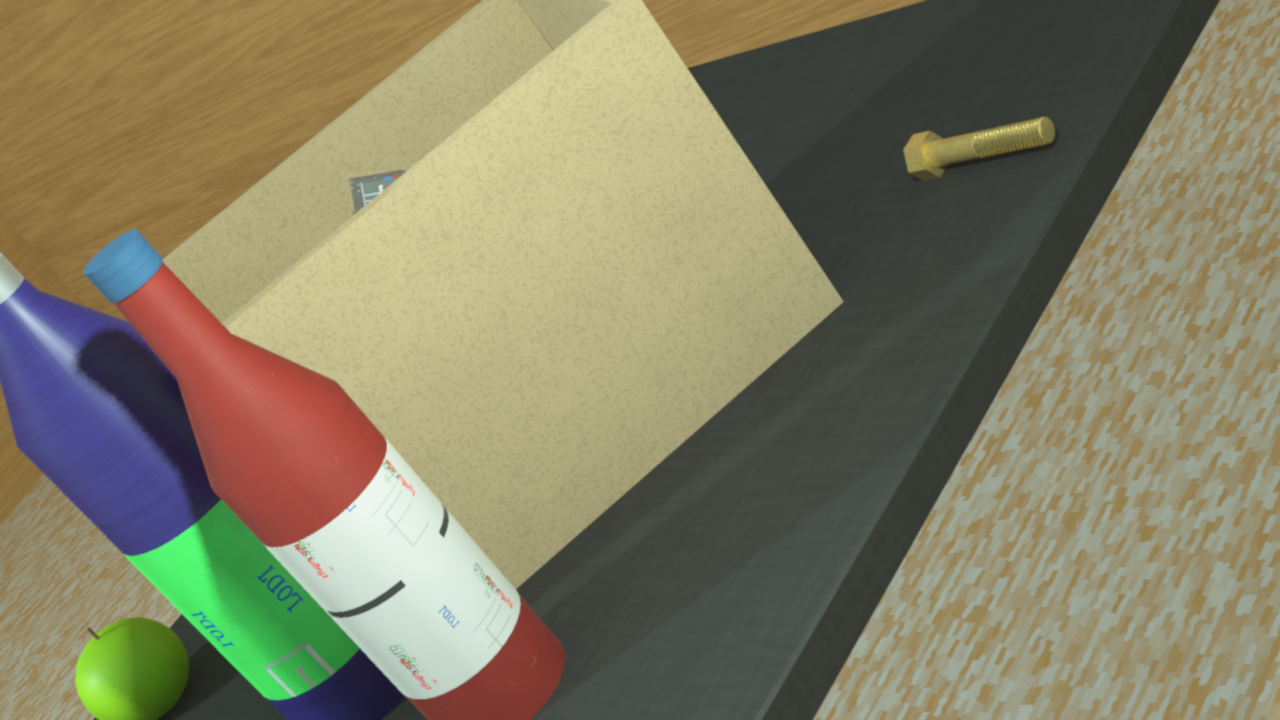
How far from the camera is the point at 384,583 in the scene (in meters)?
0.819

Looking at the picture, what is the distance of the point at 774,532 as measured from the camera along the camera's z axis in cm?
86.9

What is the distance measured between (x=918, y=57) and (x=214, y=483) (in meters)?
0.621

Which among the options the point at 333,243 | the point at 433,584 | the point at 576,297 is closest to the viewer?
the point at 433,584

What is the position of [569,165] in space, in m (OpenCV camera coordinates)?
(-0.037, -0.103, 0.923)

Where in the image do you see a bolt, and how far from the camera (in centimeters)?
(971, 146), 102.6 centimeters

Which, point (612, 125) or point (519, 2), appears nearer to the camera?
point (612, 125)

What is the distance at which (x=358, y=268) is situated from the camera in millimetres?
893

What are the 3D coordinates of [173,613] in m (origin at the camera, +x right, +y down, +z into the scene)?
(-0.956, 0.520, 3.586)

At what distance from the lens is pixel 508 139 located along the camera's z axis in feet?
2.975

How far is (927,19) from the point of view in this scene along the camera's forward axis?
1251 mm

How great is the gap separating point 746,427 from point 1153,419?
1440mm

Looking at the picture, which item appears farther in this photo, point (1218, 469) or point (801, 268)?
point (1218, 469)

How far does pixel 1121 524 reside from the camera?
2.149 meters

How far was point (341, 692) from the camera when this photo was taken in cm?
93.5

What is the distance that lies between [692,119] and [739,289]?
0.101 m

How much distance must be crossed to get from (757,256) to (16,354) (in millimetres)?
394

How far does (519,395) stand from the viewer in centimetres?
94.4
